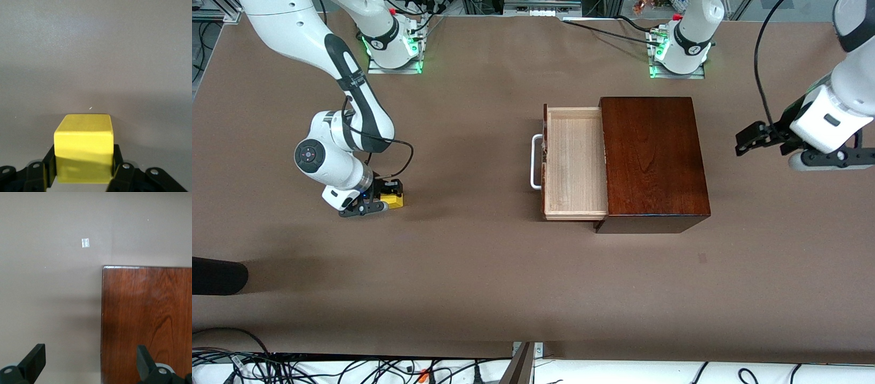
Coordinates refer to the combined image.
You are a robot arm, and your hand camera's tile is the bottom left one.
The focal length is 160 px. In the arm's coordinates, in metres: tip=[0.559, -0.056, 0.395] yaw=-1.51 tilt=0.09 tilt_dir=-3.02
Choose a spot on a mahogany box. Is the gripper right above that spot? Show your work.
Mahogany box: pixel (155, 320)
Where the gripper would land: (97, 287)
Gap right in the image ≈ 0.139 m
Gap up in the image ≈ -0.048 m
Image right, in the arm's axes = (cos(yaw), sin(yaw)) = (cos(-1.51), sin(-1.51)) = (0.061, -0.998)
Image up, in the arm's axes = (-sin(yaw), cos(yaw)) = (0.998, 0.061)
Move = gap right × image right + gap up × image up = 0.139 × (0.061, -0.998) + (-0.048) × (0.998, 0.061) = (-0.039, -0.142) m
New position = tip + move = (0.559, -0.056) + (-0.039, -0.142) = (0.520, -0.198) m
Distance to move = √((-0.039)² + (-0.142)²) = 0.147 m
Lined up (within 0.02 m)? 0.147 ≥ 0.02, so no
